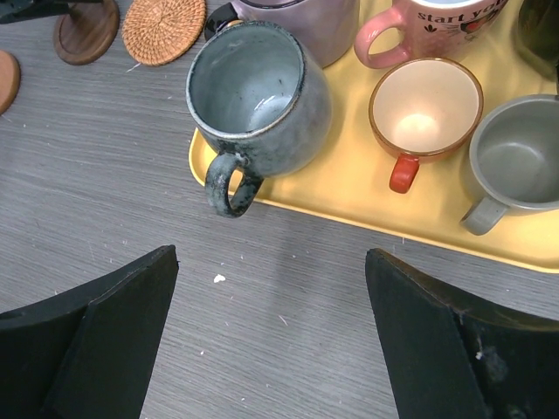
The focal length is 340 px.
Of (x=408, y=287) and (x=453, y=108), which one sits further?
(x=453, y=108)

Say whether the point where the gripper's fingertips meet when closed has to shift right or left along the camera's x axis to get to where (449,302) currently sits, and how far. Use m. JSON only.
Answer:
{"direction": "right", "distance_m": 0.046}

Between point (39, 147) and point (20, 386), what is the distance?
401 millimetres

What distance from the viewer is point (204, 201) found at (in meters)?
0.308

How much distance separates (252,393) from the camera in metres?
0.268

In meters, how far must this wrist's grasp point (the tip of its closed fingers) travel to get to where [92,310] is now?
0.079

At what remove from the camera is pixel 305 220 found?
0.277 meters

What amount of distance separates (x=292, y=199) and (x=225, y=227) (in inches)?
2.50

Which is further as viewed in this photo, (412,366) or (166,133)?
(166,133)

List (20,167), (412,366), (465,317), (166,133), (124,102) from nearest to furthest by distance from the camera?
(465,317) < (412,366) < (166,133) < (124,102) < (20,167)

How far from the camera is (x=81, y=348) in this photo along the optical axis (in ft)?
0.255

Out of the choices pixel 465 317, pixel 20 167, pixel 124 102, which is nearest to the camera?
pixel 465 317

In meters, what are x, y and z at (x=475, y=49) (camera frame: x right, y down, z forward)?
(0.151, -0.124, 0.256)

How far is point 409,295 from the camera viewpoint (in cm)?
10.1

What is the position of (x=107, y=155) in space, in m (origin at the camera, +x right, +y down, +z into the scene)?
(-0.171, -0.059, 0.350)

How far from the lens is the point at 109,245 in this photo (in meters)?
0.332

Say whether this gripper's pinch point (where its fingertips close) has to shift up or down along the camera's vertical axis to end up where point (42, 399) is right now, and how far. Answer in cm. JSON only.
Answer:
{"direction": "down", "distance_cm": 2.0}

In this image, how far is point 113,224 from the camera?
1.096 feet

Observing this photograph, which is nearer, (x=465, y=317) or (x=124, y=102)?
(x=465, y=317)

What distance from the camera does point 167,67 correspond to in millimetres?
344

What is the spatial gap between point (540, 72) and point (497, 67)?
1.03 inches

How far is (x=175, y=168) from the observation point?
322 mm

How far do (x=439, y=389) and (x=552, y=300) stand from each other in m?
0.196

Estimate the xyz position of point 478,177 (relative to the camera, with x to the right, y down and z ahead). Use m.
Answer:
(0.116, -0.020, 0.194)

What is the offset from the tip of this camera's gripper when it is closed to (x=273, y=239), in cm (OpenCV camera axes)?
(0.1, 0.4, 13.3)

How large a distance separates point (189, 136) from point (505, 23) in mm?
270

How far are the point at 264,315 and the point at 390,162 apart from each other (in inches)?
6.12
